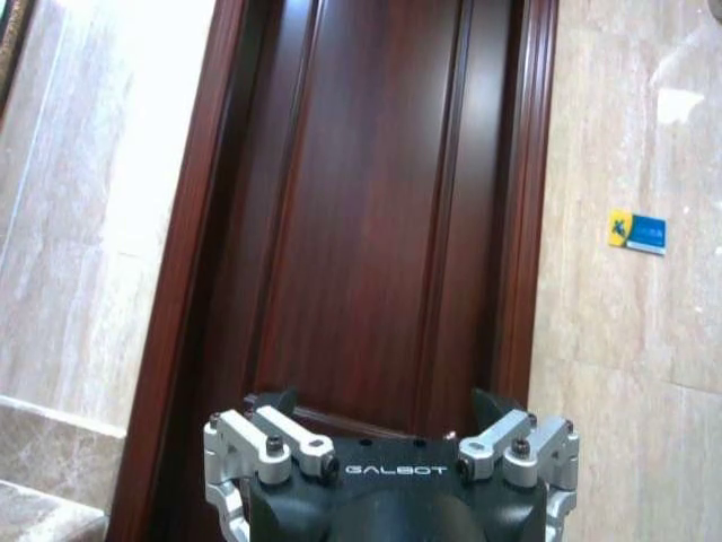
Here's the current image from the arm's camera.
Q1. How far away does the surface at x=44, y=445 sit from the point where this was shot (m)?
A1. The camera is separated from the surface at x=44, y=445 by 0.694 metres.

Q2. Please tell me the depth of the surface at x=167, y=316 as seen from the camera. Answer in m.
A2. The distance from the camera to the surface at x=167, y=316 is 0.724 metres.

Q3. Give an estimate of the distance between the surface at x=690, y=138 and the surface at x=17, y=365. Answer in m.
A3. In the real scene, the surface at x=690, y=138 and the surface at x=17, y=365 are separated by 1.411 metres, point to point.

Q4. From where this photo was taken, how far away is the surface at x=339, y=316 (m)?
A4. The z-distance from the camera to the surface at x=339, y=316 is 0.819 metres.

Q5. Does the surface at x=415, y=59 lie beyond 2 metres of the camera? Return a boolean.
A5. False

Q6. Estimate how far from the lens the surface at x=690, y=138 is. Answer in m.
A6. The z-distance from the camera to the surface at x=690, y=138 is 0.745 metres.

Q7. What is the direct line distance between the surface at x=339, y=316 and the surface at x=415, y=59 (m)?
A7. The direct distance between the surface at x=339, y=316 and the surface at x=415, y=59 works out to 0.508 metres.

